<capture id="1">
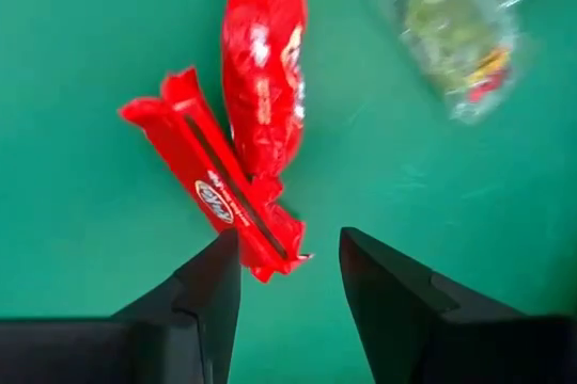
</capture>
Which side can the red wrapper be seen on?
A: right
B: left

B

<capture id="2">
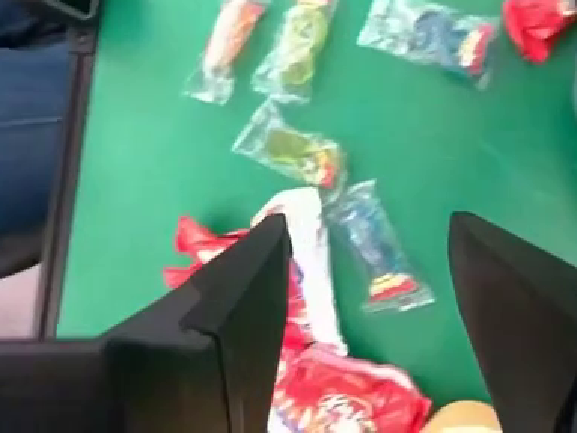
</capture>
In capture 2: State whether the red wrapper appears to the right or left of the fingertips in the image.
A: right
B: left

A

